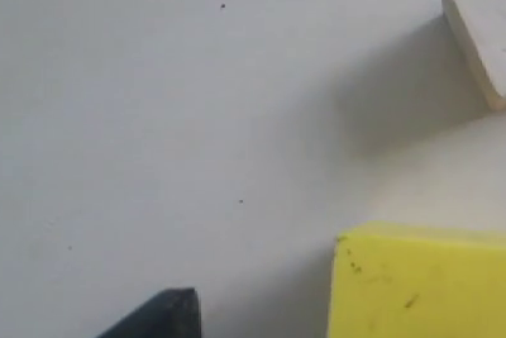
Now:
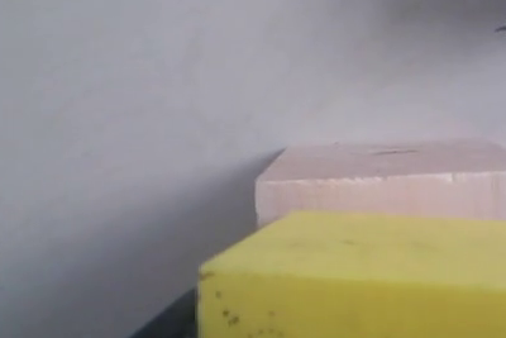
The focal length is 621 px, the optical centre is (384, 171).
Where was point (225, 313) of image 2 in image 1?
moved
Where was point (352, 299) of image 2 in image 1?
moved
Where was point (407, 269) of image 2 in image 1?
moved
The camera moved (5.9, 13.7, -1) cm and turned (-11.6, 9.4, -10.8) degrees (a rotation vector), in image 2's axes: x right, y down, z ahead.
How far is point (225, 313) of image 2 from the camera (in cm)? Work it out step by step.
Match in image 1: it moved, so can't triangulate
Depth by eye ≈ 9.3 cm
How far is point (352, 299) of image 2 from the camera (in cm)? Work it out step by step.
Match in image 1: it moved, so can't triangulate
Depth by eye ≈ 9.1 cm
